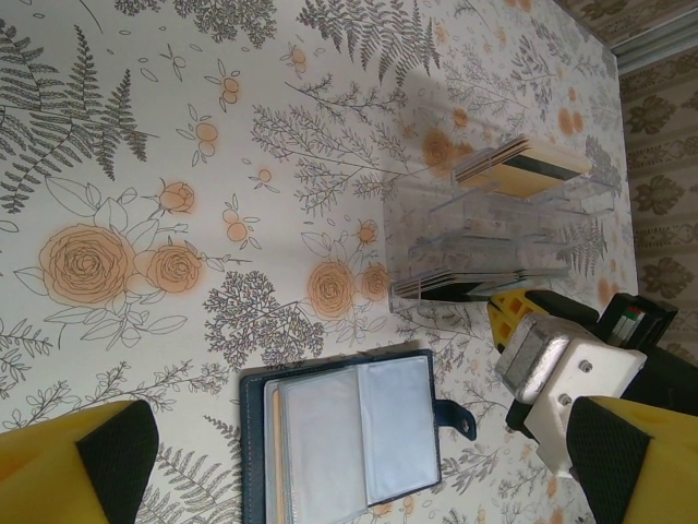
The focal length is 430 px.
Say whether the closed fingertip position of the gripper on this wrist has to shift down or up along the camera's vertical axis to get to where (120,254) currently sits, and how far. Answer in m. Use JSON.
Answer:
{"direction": "up", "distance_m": 0.038}

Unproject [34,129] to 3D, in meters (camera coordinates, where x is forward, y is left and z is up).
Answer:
(0.198, 0.150, 0.063)

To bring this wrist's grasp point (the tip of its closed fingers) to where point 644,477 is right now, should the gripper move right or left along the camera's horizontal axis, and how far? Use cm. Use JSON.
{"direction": "right", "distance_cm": 4.7}

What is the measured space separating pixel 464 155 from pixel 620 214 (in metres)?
0.394

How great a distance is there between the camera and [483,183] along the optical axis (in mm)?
276

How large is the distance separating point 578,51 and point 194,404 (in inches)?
26.79

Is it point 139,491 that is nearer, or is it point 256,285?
point 139,491

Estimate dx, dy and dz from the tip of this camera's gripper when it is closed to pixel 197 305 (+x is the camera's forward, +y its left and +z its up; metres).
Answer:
(0.145, 0.089, 0.010)

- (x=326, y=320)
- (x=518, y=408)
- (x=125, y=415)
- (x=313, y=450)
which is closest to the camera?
(x=125, y=415)

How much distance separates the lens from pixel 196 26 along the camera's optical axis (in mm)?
253

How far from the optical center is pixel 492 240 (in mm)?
320

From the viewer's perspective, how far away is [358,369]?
0.968ft

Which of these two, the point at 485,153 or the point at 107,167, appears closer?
the point at 107,167

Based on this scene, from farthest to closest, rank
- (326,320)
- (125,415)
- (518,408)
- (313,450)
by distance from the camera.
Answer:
(326,320) > (313,450) > (518,408) > (125,415)

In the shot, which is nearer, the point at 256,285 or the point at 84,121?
the point at 84,121

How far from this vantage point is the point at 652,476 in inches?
2.67

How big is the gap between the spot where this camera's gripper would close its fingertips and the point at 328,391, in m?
0.181

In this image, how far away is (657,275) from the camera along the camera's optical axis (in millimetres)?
704

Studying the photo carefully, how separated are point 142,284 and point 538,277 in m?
0.306

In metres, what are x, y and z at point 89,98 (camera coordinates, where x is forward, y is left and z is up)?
(0.214, 0.134, 0.083)

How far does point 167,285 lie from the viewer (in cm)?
22.9

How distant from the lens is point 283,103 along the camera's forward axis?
286 mm

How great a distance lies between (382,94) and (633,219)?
2.013 feet

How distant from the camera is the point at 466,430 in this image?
1.052 ft

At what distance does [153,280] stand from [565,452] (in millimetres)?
224

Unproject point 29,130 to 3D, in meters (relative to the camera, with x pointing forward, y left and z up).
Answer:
(0.197, 0.151, 0.062)

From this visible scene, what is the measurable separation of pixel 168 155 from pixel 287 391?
0.152 m
